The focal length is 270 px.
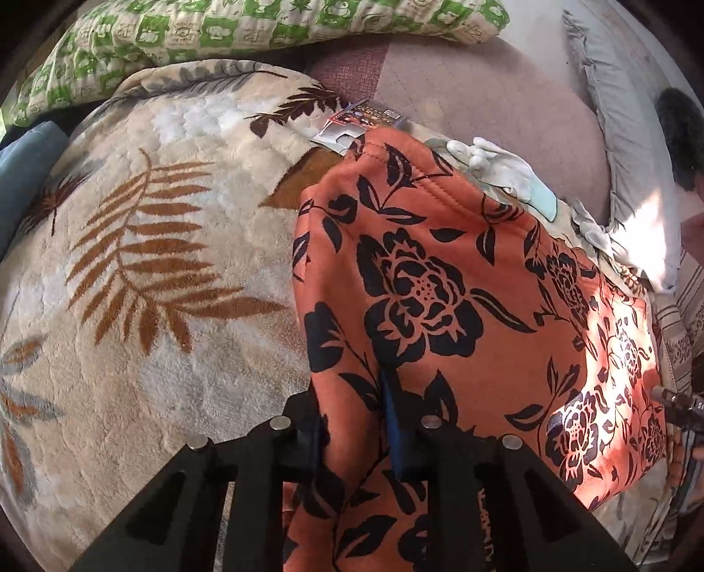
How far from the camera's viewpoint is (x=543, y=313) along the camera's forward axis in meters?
0.150

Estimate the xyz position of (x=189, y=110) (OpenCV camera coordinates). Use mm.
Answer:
(-164, -195, 185)

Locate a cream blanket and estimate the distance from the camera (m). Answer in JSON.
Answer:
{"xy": [154, 264], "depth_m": 0.123}

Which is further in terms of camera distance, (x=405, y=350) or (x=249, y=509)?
(x=405, y=350)

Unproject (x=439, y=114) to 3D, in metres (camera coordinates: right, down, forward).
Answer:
(0.112, -0.239, 0.269)

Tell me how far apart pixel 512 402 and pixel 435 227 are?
0.108m

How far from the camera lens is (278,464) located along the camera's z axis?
0.209 feet

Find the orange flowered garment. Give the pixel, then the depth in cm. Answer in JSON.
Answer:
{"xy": [440, 308], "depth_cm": 13.0}

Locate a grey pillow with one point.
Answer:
(625,144)

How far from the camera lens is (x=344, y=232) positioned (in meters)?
0.124

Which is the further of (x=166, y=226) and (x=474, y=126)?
(x=474, y=126)

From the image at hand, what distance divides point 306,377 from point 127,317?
102 mm

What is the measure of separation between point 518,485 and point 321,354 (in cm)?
7.7

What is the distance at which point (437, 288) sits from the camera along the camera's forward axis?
0.135m

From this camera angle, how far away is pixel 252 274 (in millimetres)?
139

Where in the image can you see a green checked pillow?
(220,31)

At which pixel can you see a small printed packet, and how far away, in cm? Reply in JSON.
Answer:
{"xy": [364, 119], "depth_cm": 22.8}

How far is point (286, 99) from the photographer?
21.4 cm

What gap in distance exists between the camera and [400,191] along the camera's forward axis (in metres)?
0.144

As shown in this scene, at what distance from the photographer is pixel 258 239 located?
0.150m

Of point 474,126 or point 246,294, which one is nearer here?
point 246,294

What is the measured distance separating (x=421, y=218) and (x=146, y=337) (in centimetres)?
16.4
